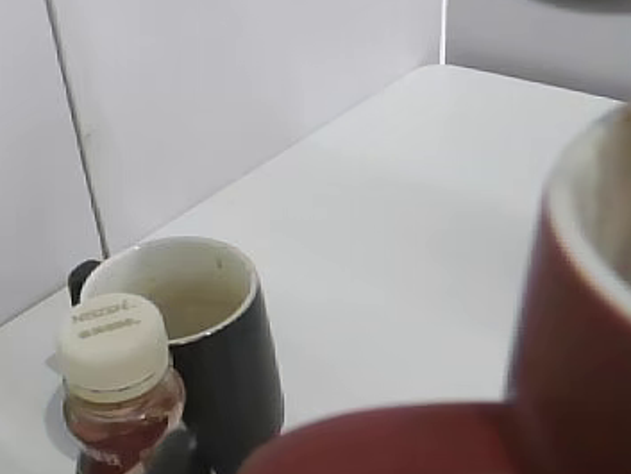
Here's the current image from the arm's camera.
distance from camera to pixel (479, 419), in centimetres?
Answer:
Approximately 8.3 cm
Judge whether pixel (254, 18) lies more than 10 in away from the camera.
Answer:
Yes
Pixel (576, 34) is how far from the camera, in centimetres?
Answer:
Approximately 78.3 cm
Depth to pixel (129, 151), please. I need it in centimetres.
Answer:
Approximately 56.0 cm
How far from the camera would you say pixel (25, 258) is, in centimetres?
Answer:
Approximately 51.7 cm
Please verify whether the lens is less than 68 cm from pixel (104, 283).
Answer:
Yes
